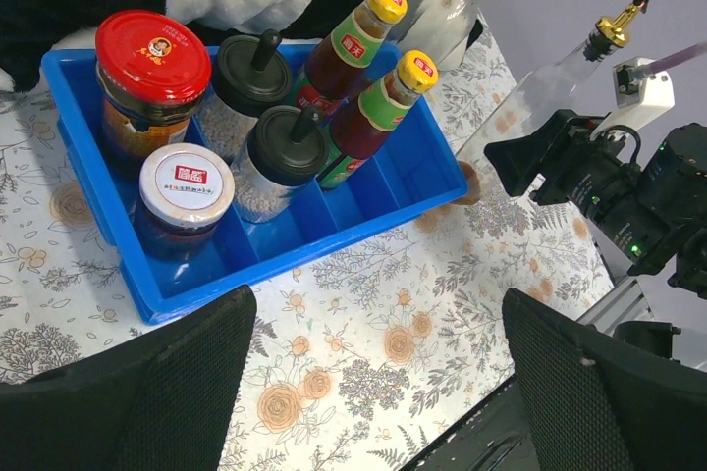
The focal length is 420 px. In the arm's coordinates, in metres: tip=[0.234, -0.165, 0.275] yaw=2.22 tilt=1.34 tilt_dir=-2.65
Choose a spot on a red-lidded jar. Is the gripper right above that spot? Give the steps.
Red-lidded jar: pixel (153, 59)
Spot straight below the gripper: (209, 370)
Gap right in the picture ≈ -0.093 m
Gap up in the picture ≈ 0.166 m
Picture right, in the arm's axes = (cos(yaw), sin(yaw)) = (cos(2.22), sin(2.22)) = (-0.605, 0.797)
Picture up, in the arm's axes = (-sin(yaw), cos(yaw)) = (-0.797, -0.605)
Move = gap right × picture right + gap up × picture up = -0.093 × (-0.605, 0.797) + 0.166 × (-0.797, -0.605) = (-0.076, -0.175) m
Goal = tip + move = (0.234, -0.165) + (-0.076, -0.175) = (0.158, -0.340) m
Length of the move = √((-0.076)² + (-0.175)²) = 0.191 m
Lined up (within 0.02 m)? 0.191 ≥ 0.02, so no
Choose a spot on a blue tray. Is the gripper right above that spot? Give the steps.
Blue tray: pixel (410, 179)
Spot straight below the gripper: (209, 370)
Gap right in the picture ≈ 0.196 m
Gap up in the picture ≈ 0.242 m
Picture right, in the arm's axes = (cos(yaw), sin(yaw)) = (cos(2.22), sin(2.22)) = (-0.605, 0.797)
Picture up, in the arm's axes = (-sin(yaw), cos(yaw)) = (-0.797, -0.605)
Move = gap right × picture right + gap up × picture up = 0.196 × (-0.605, 0.797) + 0.242 × (-0.797, -0.605) = (-0.311, 0.010) m
Goal = tip + move = (0.234, -0.165) + (-0.311, 0.010) = (-0.077, -0.155) m
Length of the move = √((-0.311)² + 0.010²) = 0.311 m
Lined up (within 0.02 m)? 0.311 ≥ 0.02, so no
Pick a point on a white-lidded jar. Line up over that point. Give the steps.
White-lidded jar: pixel (186, 182)
Spot straight below the gripper: (209, 370)
Gap right in the picture ≈ -0.056 m
Gap up in the picture ≈ 0.112 m
Picture right, in the arm's axes = (cos(yaw), sin(yaw)) = (cos(2.22), sin(2.22)) = (-0.605, 0.797)
Picture up, in the arm's axes = (-sin(yaw), cos(yaw)) = (-0.797, -0.605)
Move = gap right × picture right + gap up × picture up = -0.056 × (-0.605, 0.797) + 0.112 × (-0.797, -0.605) = (-0.055, -0.112) m
Goal = tip + move = (0.234, -0.165) + (-0.055, -0.112) = (0.179, -0.277) m
Length of the move = √((-0.055)² + (-0.112)²) = 0.125 m
Lined up before the move (within 0.02 m)? 0.125 ≥ 0.02, so no
